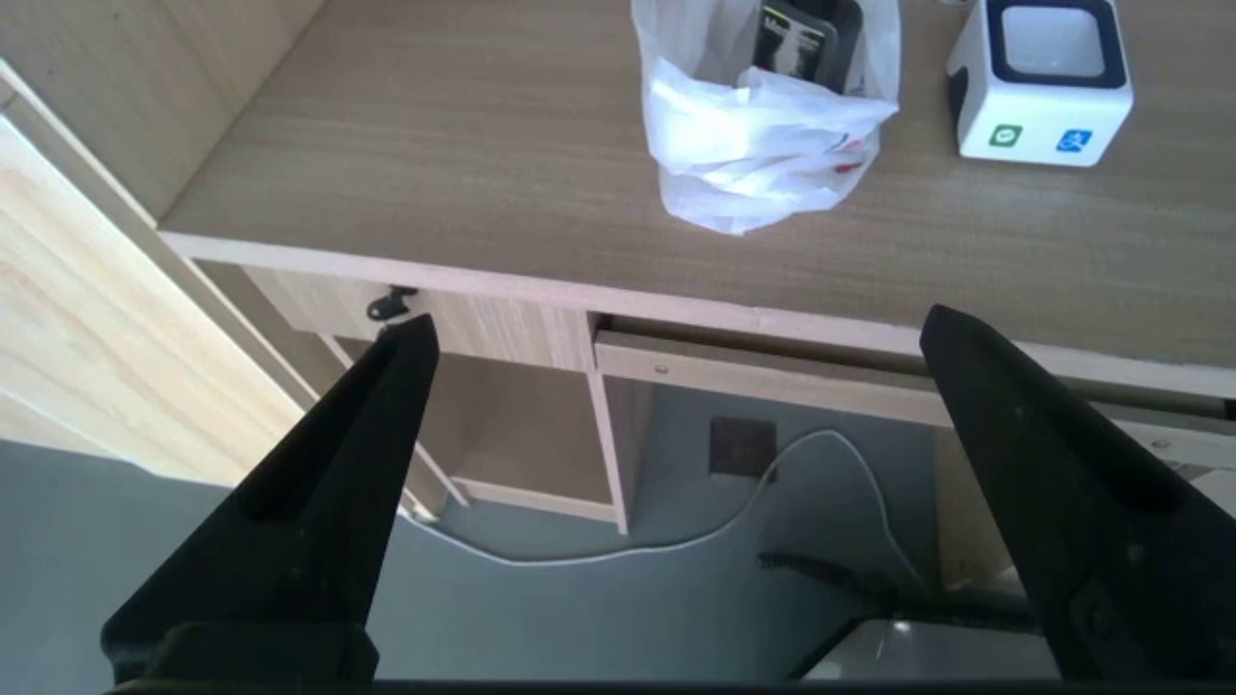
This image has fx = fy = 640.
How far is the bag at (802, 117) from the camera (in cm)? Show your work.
Actual size: about 14.6 cm
Opposite edges: (644, 117), (889, 117)
Size in pixels = 889 - 644 = 245 px
Depth = focal length * actual size / size in pixels = 640 * 14.6 / 245 = 38.1 cm
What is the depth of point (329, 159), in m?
0.457
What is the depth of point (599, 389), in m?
0.557
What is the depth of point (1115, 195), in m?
0.401
